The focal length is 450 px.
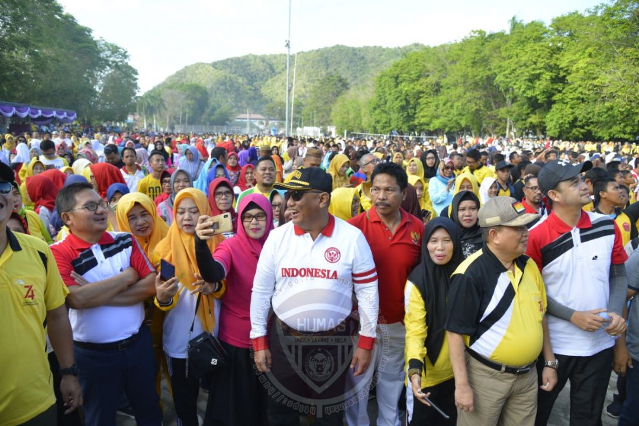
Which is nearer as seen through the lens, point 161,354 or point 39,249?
point 39,249

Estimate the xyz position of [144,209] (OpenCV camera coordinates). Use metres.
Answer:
(-1.41, -0.03, 3.60)

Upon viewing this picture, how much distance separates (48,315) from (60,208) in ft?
2.40

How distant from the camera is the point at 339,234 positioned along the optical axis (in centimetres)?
280

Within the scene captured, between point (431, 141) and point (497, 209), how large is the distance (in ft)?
134

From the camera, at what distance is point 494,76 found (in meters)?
44.8

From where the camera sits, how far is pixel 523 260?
8.87ft

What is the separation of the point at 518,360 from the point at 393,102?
203ft

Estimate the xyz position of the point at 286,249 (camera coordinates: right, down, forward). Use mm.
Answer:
(-205, 228, 2783)

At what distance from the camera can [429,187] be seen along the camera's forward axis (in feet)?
22.6

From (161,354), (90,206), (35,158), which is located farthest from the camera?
(35,158)

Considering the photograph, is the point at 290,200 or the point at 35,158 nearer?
the point at 290,200

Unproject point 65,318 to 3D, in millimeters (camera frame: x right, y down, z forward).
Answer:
(-1419, 590, 2486)

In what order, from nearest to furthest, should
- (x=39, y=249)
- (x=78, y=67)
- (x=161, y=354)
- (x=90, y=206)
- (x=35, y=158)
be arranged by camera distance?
(x=39, y=249), (x=90, y=206), (x=161, y=354), (x=35, y=158), (x=78, y=67)

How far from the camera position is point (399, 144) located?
85.0 feet

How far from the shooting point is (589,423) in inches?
115

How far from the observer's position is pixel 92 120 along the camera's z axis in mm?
65375

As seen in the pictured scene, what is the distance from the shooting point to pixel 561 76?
3659 cm

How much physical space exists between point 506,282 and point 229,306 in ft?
5.97

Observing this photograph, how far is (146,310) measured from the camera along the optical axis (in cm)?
332

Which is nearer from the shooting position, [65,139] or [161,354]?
[161,354]

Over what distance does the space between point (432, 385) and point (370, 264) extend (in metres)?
0.94

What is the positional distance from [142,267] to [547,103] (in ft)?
140
